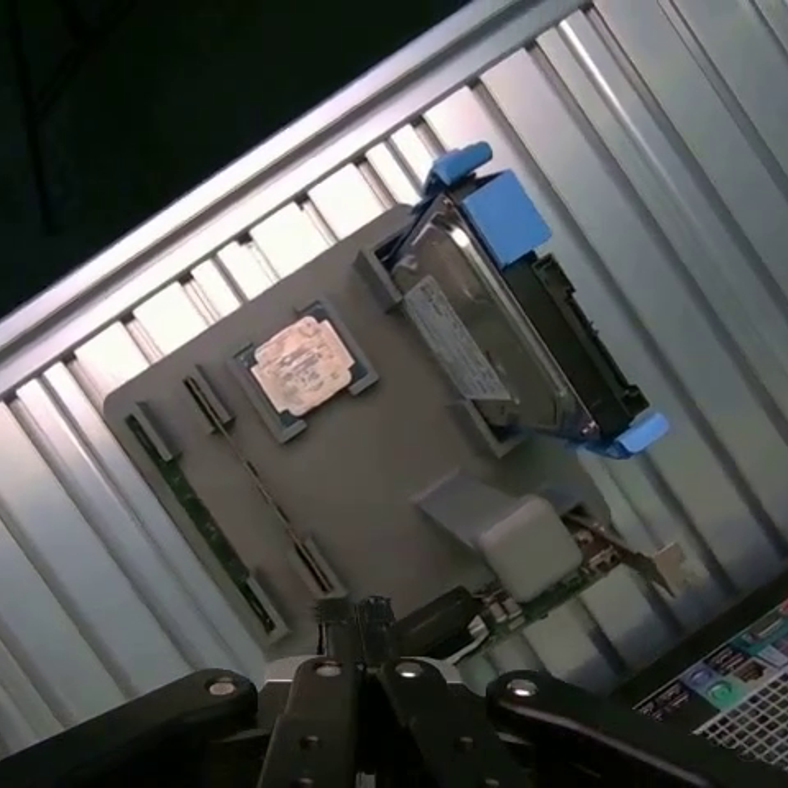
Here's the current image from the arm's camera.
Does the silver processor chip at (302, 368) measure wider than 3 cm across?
yes

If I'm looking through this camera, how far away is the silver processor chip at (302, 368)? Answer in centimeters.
34.5

